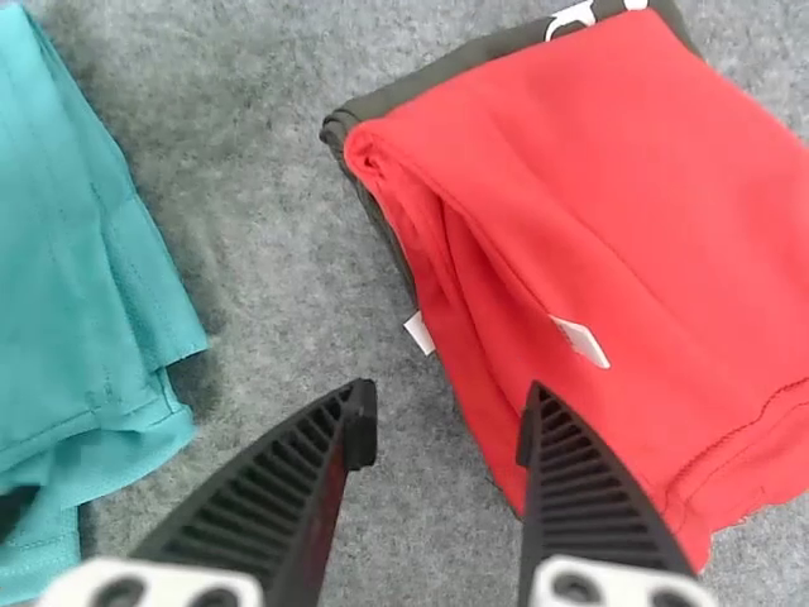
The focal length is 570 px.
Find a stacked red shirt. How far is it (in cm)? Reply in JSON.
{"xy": [608, 190], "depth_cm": 18.2}
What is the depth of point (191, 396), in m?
0.208
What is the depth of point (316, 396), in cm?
21.2
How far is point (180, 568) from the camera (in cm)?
7.5
